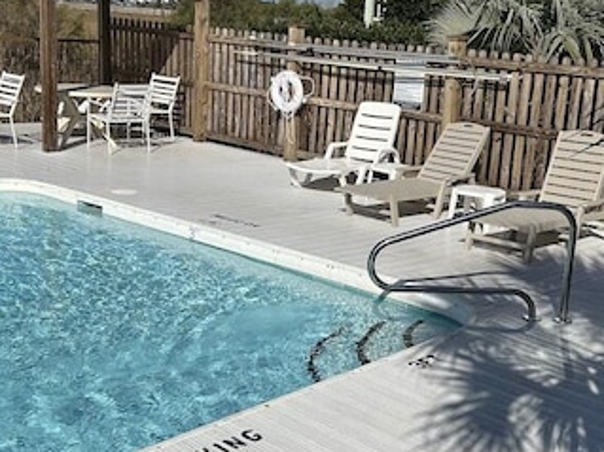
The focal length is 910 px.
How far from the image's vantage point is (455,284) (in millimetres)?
6651

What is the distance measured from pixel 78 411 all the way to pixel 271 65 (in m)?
7.74

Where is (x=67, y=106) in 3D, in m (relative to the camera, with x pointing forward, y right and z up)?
(13.49, -3.37, 1.72)

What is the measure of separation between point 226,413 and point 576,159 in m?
4.51

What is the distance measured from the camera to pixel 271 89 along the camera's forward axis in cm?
1142

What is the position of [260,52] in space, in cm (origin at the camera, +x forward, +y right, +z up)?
(1214, -54, 229)

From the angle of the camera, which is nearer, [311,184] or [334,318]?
[334,318]

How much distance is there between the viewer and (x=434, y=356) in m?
5.23

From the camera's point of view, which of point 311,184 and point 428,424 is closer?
point 428,424

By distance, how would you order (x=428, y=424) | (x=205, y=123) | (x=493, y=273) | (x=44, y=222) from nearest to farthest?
(x=428, y=424) → (x=493, y=273) → (x=44, y=222) → (x=205, y=123)

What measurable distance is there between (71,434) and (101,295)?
2242 millimetres

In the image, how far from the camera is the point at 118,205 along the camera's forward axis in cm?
911

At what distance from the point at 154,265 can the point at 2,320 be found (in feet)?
5.16

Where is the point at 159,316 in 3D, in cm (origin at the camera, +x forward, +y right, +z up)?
(656, -100, -65)

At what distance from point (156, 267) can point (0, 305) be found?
4.46 ft

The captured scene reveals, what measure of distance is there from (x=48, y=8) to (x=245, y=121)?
2913 millimetres

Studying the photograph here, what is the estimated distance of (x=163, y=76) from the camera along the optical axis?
44.7ft

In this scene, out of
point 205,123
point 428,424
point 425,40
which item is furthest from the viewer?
point 425,40

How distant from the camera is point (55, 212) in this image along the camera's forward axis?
30.7 feet

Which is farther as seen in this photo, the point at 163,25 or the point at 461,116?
the point at 163,25

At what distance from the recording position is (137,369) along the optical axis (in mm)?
5662

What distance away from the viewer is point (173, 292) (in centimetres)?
709

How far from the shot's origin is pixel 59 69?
1599 cm
